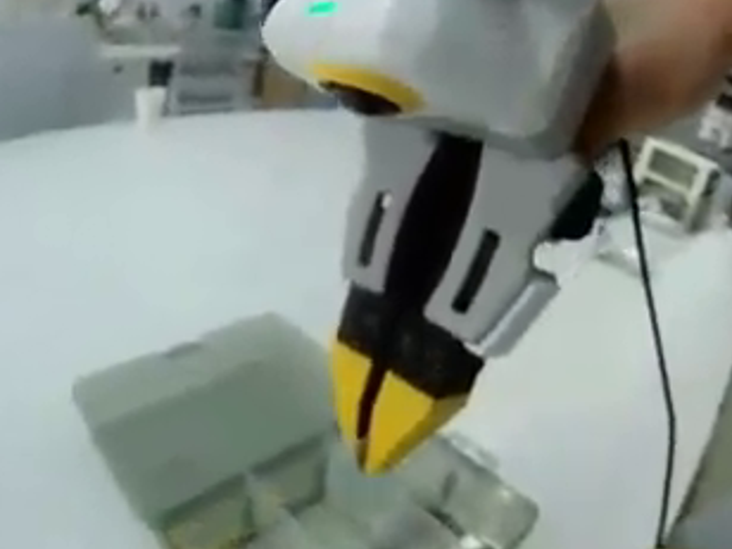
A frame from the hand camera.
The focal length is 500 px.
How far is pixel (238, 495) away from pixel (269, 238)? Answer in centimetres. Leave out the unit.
38.4
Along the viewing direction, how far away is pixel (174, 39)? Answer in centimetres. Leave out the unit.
262.8
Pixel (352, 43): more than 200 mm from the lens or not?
no
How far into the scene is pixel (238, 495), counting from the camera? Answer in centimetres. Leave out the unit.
23.1
